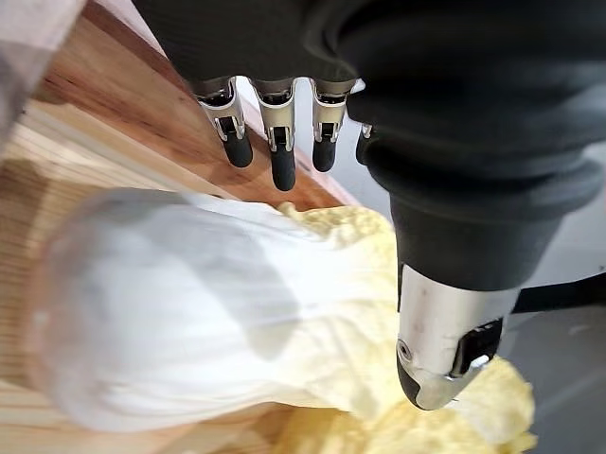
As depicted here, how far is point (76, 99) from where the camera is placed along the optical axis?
166 mm

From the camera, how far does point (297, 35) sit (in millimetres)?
64

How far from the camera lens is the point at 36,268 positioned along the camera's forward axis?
141 millimetres

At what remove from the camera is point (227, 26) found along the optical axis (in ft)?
0.218

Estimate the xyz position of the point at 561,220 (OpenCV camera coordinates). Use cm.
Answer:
(5.8, -0.3, 6.6)

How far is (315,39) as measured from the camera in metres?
0.062

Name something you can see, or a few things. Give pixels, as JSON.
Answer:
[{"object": "cabbage", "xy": [189, 302]}]

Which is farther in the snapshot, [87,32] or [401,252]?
[87,32]

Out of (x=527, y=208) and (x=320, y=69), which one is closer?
(x=527, y=208)

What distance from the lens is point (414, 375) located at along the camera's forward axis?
109mm

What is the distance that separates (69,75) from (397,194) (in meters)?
0.189

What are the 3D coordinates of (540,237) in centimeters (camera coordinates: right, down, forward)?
(5.3, 0.1, 6.6)

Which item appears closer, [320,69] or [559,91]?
[559,91]

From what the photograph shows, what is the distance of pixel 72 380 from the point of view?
0.132 m

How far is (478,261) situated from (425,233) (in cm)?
1.5

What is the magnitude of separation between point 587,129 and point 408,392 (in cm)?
11.1

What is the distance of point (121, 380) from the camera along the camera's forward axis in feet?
0.439

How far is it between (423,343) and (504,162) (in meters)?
0.068
